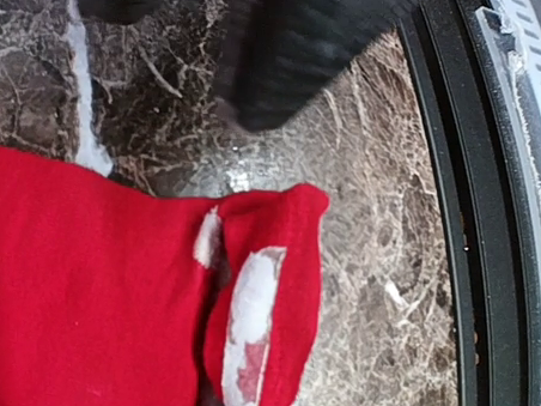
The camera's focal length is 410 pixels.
Question: Depth check: is point (499,343) in front of point (156,105) from the camera's point of view? Yes or no?
Answer: no

Question: In this image, which is closer: point (399,101) or point (36,179)?
Answer: point (36,179)

Question: If I'm looking through this camera, how far away is point (66,252), in cm? Number only.
Answer: 7.6

Question: Camera distance of point (49,72), in cm? Number only.
Answer: 9.4

Question: How far is point (238,224) from where the picture was taken, in cm? Number only.
Answer: 8.9

